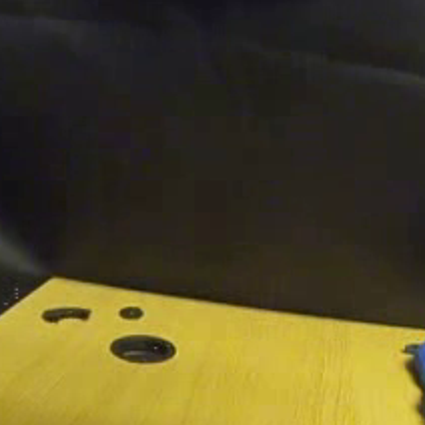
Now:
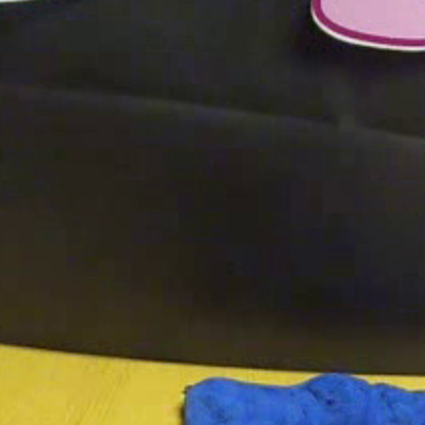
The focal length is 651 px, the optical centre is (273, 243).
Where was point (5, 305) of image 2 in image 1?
[239, 263]
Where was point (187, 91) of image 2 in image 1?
out of view
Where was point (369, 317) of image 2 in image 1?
out of view
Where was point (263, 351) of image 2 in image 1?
out of view
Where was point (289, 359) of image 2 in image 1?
out of view
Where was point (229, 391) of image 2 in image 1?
out of view
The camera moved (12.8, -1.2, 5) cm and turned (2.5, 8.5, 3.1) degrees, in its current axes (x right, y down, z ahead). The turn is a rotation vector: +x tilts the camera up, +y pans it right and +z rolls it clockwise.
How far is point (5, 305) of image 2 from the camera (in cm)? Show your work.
In image 1: (239, 263)
Lens distortion: too large to triangulate
Depth ≈ 57.8 cm
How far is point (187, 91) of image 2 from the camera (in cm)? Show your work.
In image 1: out of view, so can't triangulate
Depth ≈ 48.8 cm
